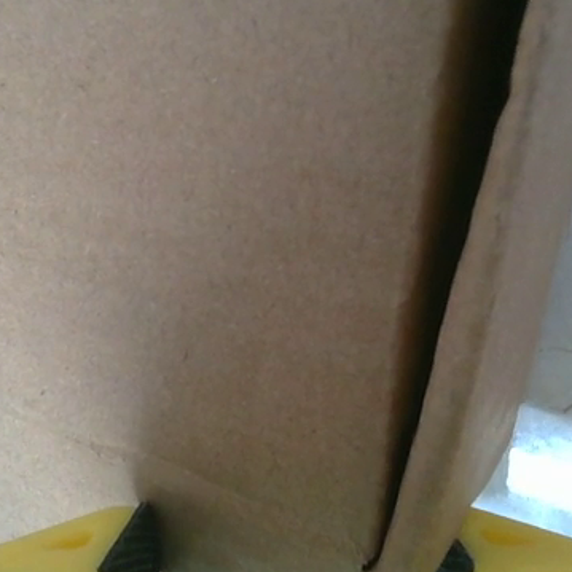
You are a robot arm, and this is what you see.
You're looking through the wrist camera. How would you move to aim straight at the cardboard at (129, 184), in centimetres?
1.9 centimetres to the left, then 5.2 centimetres up.
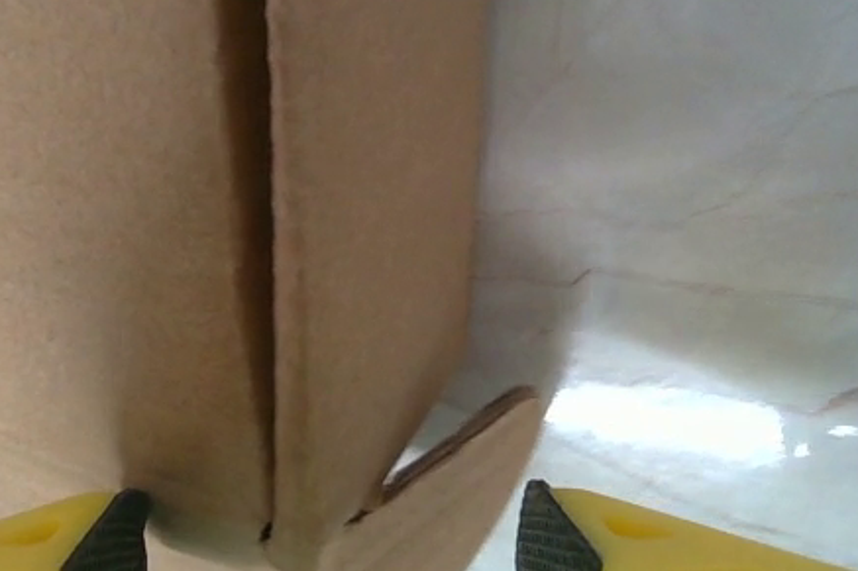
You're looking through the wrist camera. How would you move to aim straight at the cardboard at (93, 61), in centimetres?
2.3 centimetres to the left, then 5.5 centimetres up.
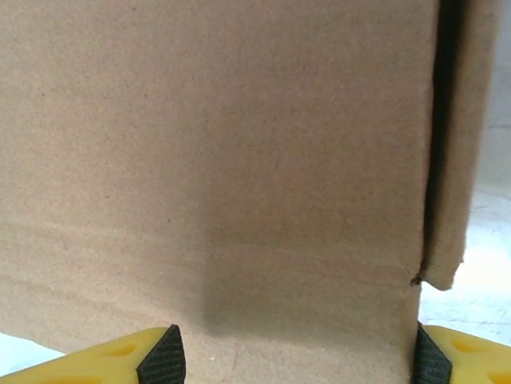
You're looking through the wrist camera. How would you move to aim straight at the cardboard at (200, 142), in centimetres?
2.0 centimetres to the left, then 4.2 centimetres up.
